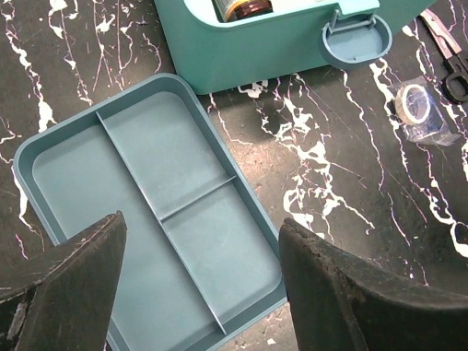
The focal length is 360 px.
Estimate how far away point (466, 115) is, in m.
0.367
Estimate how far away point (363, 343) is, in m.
0.069
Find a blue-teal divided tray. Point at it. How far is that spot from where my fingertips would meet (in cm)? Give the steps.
Where the fingertips would meet: pixel (199, 226), depth ~ 14.9 cm
Blue-teal divided tray: pixel (144, 155), depth ~ 31.7 cm
Forward = object depth - fingertip depth = 31.7 - 14.9 = 16.8 cm
Right of the fingertips ~ -5.1 cm
Down from the fingertips ~ -4.1 cm
Distance = sqrt(forward**2 + right**2 + down**2) = sqrt(16.8**2 + (-5.1)**2 + (-4.1)**2) = 18.0 cm
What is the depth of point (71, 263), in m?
0.094
